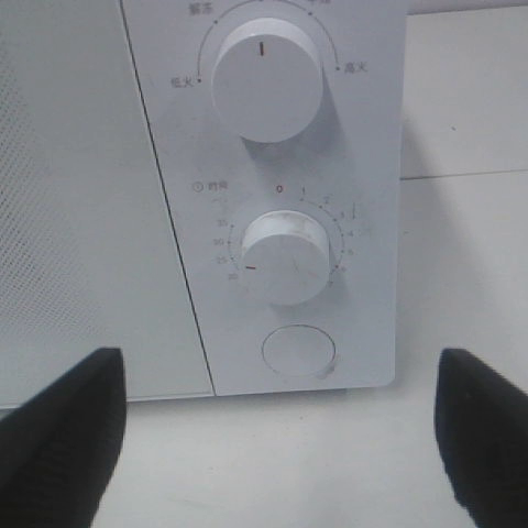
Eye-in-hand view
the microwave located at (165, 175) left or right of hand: left
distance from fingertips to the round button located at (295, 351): 5.9 inches
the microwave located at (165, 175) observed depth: 8.5 inches
